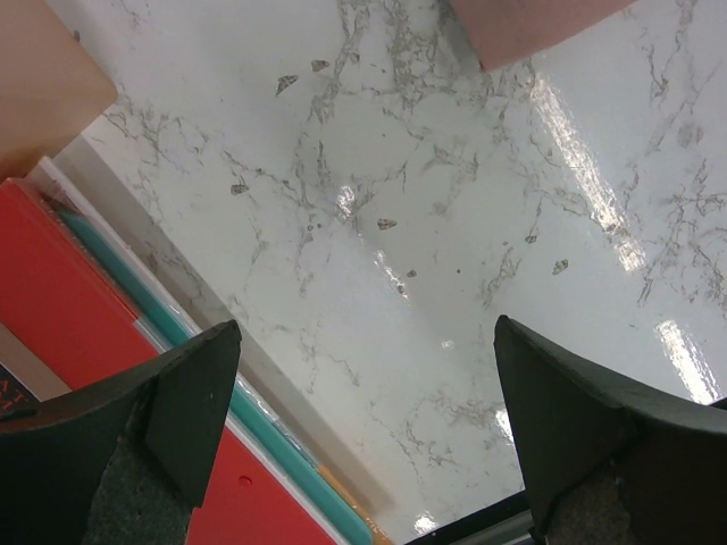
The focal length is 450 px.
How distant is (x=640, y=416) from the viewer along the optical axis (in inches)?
2.77

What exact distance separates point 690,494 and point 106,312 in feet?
0.809

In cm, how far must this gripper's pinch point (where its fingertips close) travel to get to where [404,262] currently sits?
11.7

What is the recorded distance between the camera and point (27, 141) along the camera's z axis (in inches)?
8.34

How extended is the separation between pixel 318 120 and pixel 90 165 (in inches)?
5.24

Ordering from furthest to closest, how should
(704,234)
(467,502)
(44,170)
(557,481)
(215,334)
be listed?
1. (467,502)
2. (704,234)
3. (44,170)
4. (215,334)
5. (557,481)

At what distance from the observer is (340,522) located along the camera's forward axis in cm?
28.0

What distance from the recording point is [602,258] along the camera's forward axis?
0.255 m

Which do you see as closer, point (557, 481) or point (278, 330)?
point (557, 481)

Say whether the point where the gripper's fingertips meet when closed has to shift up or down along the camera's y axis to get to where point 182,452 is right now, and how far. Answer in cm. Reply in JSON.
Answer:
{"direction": "down", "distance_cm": 2.3}

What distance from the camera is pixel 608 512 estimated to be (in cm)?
7.9

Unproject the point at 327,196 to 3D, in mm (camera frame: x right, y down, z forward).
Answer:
(-24, -43, 250)

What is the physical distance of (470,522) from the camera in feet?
1.100

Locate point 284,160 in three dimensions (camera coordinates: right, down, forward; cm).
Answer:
(-4.7, -6.2, 24.4)

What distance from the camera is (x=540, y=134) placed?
23.4 cm

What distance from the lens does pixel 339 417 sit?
0.301 metres

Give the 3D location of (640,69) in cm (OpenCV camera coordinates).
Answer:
(13.6, -10.3, 22.1)

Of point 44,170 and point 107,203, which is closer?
point 44,170

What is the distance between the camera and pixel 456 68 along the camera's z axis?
22.5cm

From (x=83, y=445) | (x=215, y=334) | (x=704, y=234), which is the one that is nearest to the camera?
(x=83, y=445)

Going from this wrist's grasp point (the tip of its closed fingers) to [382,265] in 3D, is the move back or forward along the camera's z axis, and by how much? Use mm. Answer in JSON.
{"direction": "forward", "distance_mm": 113}

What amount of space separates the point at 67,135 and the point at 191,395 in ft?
0.659

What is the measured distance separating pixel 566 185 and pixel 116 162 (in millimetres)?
250

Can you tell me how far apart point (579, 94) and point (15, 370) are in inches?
13.27

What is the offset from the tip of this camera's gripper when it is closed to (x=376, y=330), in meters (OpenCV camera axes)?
(0.006, 0.017, 0.128)

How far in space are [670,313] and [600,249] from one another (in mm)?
63

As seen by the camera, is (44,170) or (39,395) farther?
(39,395)
